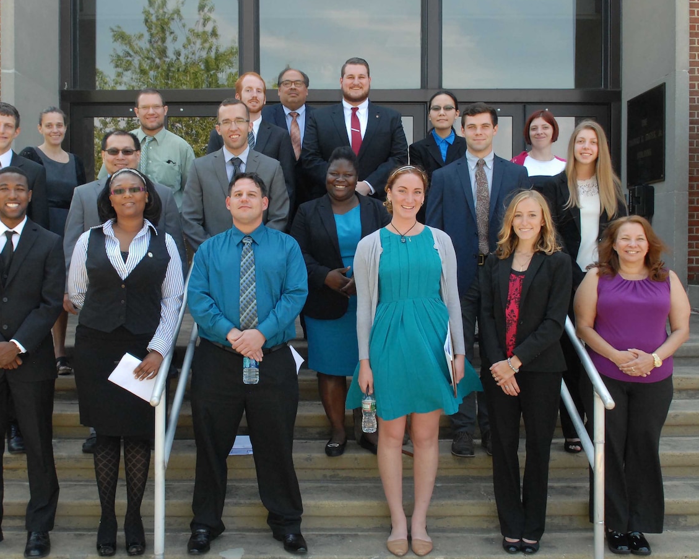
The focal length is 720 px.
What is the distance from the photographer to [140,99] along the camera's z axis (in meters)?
5.04

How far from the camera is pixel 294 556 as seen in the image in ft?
12.5

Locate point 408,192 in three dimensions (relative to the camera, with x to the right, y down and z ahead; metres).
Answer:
(0.31, -0.46, 3.83)

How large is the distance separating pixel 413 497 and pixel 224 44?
241 inches

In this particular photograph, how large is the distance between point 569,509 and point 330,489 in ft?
4.54

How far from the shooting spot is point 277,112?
17.6 ft

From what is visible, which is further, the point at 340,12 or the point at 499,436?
the point at 340,12

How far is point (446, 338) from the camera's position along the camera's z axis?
3823mm

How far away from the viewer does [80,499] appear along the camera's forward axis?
4.13 metres

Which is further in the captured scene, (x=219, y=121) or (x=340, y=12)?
(x=340, y=12)

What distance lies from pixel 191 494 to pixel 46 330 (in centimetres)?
131

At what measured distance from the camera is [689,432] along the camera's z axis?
4.95m

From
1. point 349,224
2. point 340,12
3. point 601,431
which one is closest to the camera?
point 601,431

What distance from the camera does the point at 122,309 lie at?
3.64m

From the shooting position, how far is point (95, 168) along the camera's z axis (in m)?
8.51

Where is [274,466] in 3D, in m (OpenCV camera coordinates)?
(-0.40, 1.00, 3.84)

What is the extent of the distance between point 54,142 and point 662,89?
6.17m

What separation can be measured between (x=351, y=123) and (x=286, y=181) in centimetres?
62

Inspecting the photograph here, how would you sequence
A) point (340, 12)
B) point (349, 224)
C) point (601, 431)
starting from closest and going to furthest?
1. point (601, 431)
2. point (349, 224)
3. point (340, 12)

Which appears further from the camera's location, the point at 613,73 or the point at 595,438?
the point at 613,73

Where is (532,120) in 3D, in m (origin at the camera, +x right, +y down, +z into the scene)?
(1.30, -1.14, 5.15)

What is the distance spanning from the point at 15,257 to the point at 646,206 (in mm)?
6692

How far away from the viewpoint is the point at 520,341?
12.5 ft
